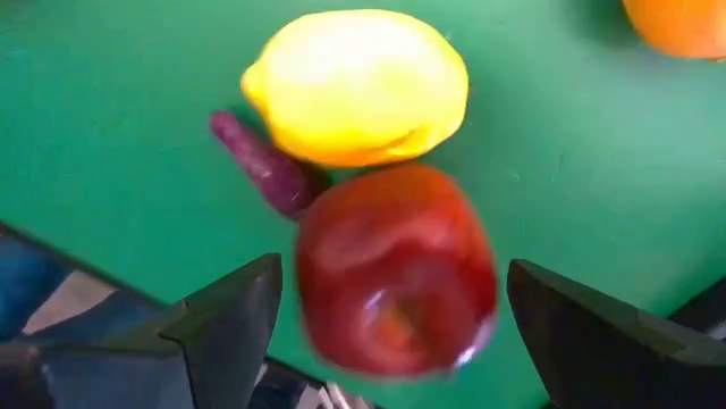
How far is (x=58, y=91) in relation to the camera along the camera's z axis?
15.5cm

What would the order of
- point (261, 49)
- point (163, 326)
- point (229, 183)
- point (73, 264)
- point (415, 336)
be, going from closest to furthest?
point (163, 326), point (415, 336), point (261, 49), point (229, 183), point (73, 264)

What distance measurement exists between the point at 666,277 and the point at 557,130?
0.293ft

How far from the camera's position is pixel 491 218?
0.159 metres

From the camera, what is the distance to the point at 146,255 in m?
0.189

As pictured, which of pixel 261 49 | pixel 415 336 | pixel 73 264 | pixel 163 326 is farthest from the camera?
pixel 73 264

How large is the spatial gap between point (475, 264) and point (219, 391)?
66 millimetres

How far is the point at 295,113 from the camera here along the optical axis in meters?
0.100

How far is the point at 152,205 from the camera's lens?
0.175 metres

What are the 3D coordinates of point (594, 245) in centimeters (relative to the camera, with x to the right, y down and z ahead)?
(10.1, 1.7, 15.9)

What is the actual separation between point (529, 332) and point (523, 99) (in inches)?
3.33

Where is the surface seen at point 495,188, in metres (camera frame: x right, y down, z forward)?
(0.055, -0.008, 0.152)

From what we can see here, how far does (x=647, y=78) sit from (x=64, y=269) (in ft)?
0.924

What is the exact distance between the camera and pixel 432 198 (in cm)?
10.0

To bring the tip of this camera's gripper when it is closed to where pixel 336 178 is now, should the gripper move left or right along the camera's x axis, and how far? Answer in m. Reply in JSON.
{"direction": "left", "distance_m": 0.021}

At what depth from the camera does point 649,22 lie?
0.096 metres

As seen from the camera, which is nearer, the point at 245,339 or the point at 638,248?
the point at 245,339

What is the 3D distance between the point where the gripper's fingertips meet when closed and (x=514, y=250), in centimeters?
8.0

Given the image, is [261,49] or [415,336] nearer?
[415,336]

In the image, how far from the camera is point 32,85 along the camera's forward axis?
0.155m

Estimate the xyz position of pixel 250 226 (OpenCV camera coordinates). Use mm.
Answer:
(-53, 10, 175)

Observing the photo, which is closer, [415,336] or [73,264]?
[415,336]

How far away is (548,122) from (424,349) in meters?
0.098

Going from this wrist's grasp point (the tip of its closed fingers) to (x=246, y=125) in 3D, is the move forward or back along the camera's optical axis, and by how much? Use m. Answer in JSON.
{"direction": "forward", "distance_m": 0.030}

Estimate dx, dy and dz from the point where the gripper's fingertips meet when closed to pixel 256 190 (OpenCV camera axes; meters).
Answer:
(-0.058, -0.026, 0.056)

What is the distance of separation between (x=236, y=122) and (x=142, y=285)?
12.2cm

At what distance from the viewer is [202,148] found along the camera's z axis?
159 millimetres
